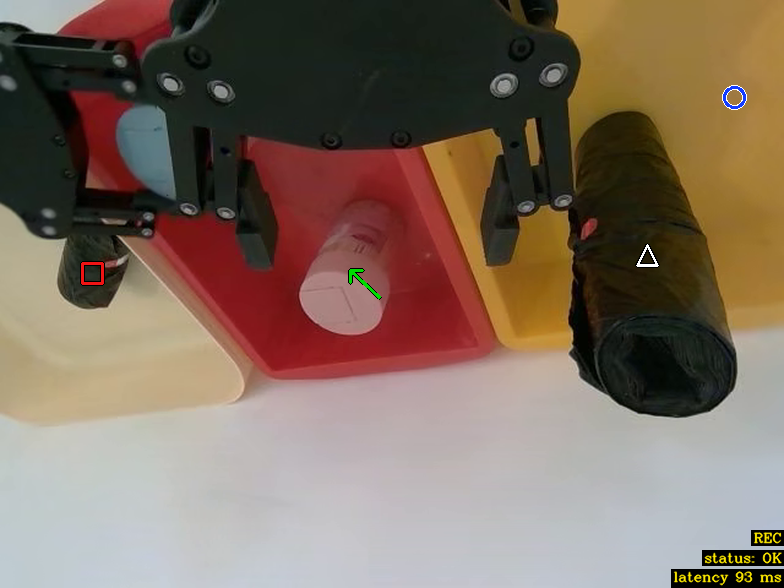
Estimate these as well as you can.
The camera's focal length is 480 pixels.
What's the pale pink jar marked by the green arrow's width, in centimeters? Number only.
4.5

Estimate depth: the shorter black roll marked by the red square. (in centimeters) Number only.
40.1

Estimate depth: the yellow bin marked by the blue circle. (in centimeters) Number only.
23.2

